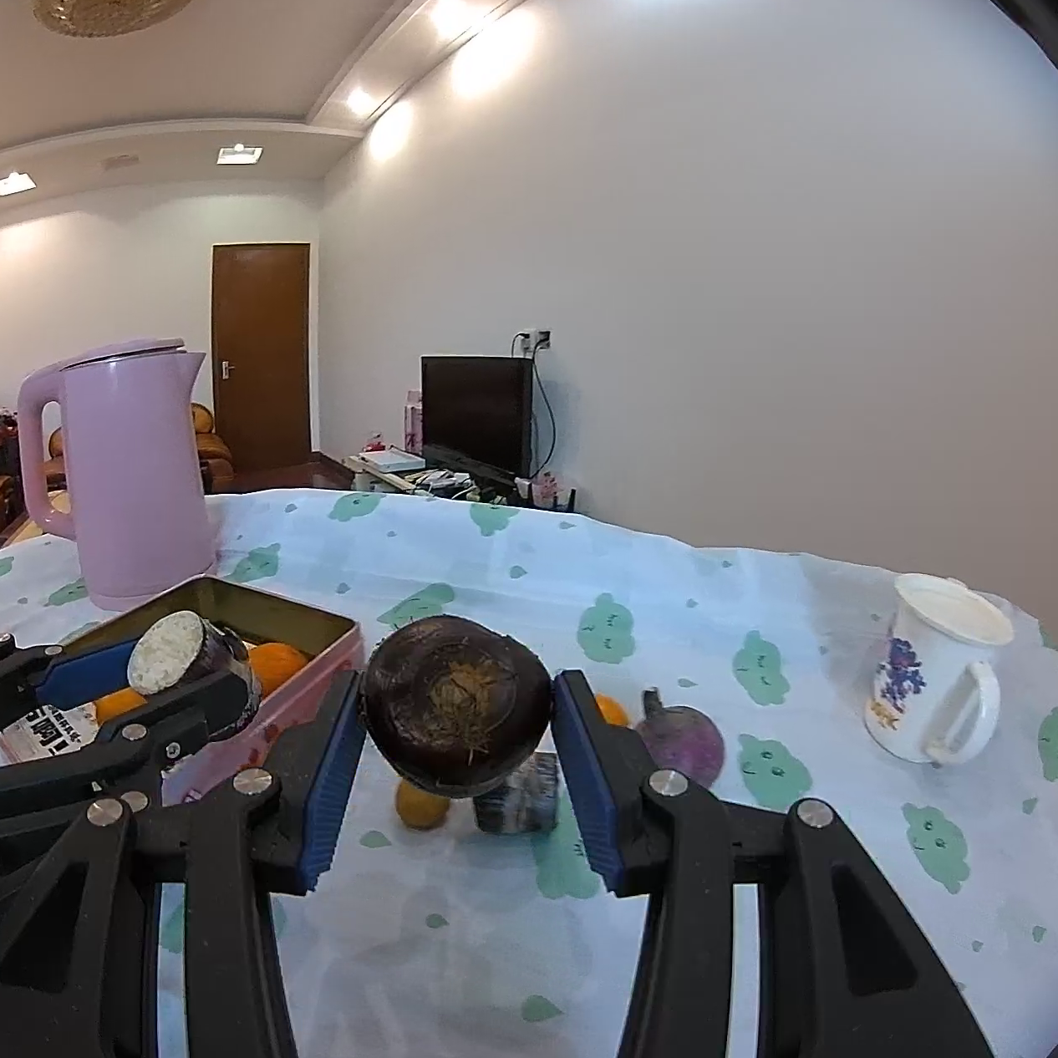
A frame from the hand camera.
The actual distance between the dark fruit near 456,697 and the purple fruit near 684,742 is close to 15.1 centimetres.
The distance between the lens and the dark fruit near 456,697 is 10.5 centimetres.
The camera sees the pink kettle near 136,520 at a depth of 37.1 centimetres.
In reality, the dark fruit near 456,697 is 4.1 centimetres wide.
